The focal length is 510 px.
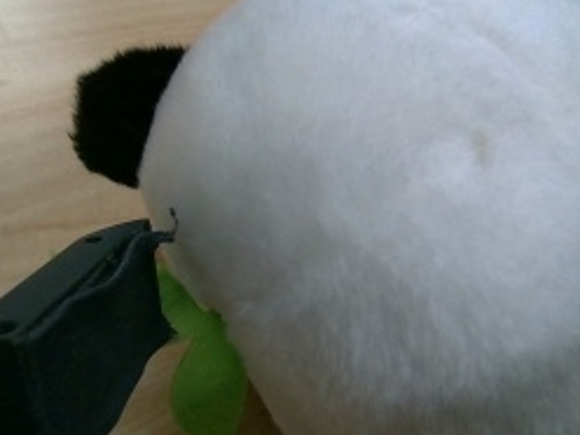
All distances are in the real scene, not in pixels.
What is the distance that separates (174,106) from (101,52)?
12.7cm

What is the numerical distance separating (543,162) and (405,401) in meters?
0.046

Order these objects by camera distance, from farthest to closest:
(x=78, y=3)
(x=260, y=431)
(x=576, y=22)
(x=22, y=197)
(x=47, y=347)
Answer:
(x=78, y=3)
(x=22, y=197)
(x=260, y=431)
(x=576, y=22)
(x=47, y=347)

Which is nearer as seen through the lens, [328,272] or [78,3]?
[328,272]

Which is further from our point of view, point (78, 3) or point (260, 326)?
point (78, 3)

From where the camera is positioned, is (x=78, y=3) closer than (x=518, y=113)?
No

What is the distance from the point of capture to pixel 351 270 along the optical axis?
0.266ft

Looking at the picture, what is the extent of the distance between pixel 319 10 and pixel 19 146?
4.75 inches

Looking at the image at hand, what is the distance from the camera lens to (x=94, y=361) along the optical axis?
0.076 metres

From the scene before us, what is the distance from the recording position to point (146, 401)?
0.445ft

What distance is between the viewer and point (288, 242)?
0.086m

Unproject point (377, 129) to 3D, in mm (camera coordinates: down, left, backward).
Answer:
(-15, -15, -84)

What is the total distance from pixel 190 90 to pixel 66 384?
2.18 inches

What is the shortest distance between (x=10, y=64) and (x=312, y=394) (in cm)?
17.0

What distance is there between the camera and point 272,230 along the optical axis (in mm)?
87

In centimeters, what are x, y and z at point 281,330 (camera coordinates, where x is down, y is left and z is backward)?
(2.0, 0.1, -8.7)

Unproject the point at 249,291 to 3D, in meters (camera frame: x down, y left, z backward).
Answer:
(0.013, 0.007, -0.091)

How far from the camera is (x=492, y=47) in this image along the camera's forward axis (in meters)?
0.087

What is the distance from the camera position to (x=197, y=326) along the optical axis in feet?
0.331

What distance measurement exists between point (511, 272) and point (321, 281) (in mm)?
30

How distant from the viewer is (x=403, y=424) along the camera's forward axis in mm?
79

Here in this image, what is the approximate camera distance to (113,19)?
22.1 cm

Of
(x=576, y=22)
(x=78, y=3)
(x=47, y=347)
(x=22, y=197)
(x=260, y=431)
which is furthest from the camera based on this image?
(x=78, y=3)
